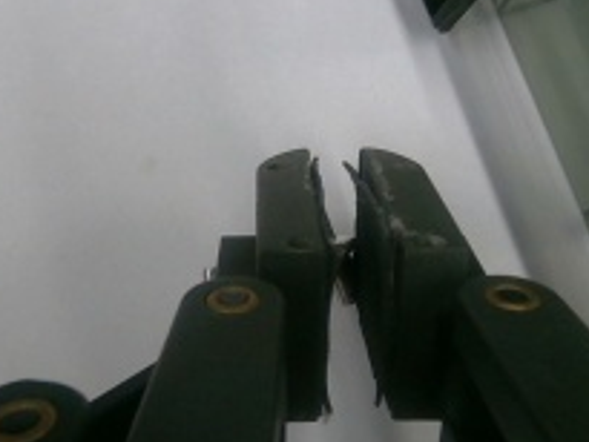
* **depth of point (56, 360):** 12.8 centimeters.
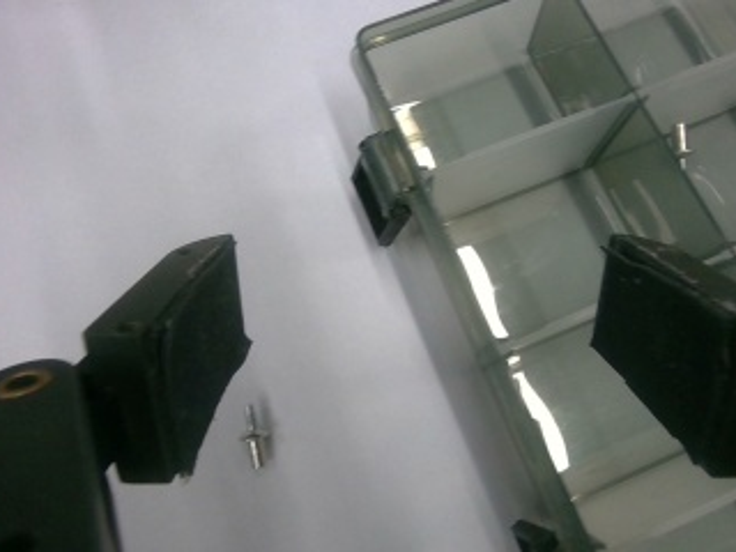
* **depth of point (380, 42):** 14.7 centimeters.
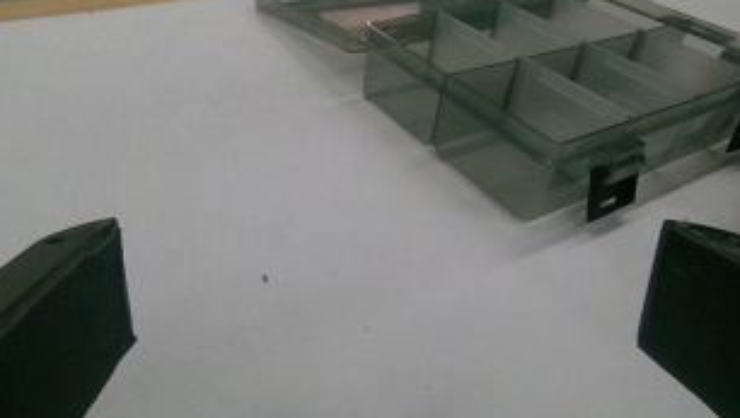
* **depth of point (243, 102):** 28.3 centimeters.
